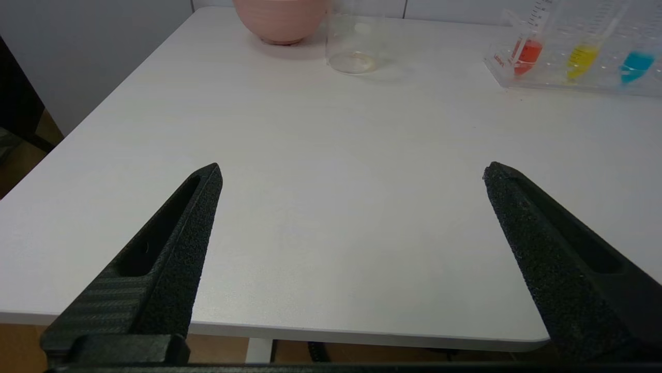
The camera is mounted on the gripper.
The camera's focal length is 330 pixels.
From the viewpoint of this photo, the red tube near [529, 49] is 43.7 centimetres away.
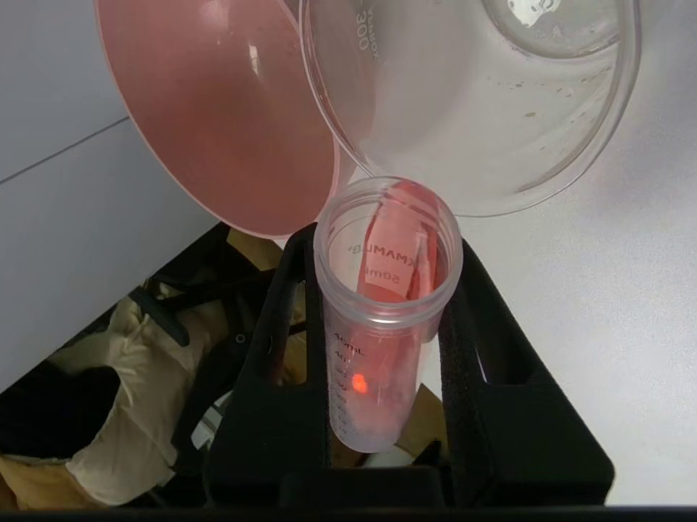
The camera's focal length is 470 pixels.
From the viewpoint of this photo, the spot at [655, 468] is 30.1 centimetres away.
